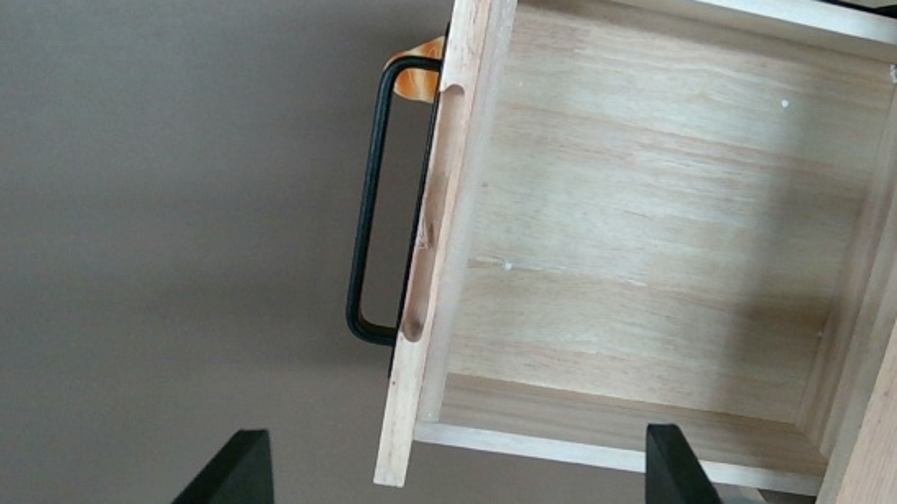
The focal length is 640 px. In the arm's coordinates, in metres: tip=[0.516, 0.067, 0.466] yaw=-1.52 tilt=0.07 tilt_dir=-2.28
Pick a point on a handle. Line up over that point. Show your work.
Handle: pixel (372, 333)
Where the gripper would land: (460, 223)
Offset right in the image: about -0.058 m
Offset up in the image: about -0.080 m
Image right, in the arm's axes = (cos(yaw), sin(yaw)) = (cos(-1.52), sin(-1.52)) = (0.051, -0.999)
Image up, in the arm's axes = (-sin(yaw), cos(yaw)) = (0.999, 0.051)
Move = offset right * image right + offset up * image up = -0.058 * (0.051, -0.999) + (-0.080) * (0.999, 0.051) = (-0.083, 0.054) m
Goal = tip + move = (0.516, 0.067) + (-0.083, 0.054) = (0.433, 0.121) m
Distance to move = sqrt((-0.083)^2 + 0.054^2) = 0.099 m
Already lined up (within 0.02 m)? 0.099 >= 0.02, so no
